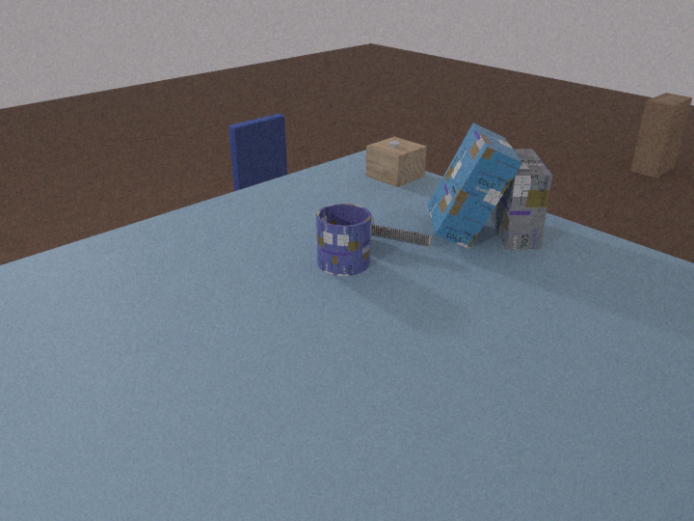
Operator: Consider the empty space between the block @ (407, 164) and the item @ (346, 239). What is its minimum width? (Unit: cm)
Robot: 22.5
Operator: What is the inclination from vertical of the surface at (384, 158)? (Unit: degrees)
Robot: 0
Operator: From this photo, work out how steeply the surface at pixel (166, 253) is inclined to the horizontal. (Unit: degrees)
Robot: 0
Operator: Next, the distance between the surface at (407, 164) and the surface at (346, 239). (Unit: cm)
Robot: 30.8
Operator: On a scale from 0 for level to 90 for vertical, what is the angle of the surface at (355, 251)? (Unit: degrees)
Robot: 90
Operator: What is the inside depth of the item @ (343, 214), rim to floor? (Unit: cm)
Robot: 6.1
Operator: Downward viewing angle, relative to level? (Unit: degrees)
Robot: 29
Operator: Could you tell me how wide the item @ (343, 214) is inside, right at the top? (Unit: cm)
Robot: 5.9
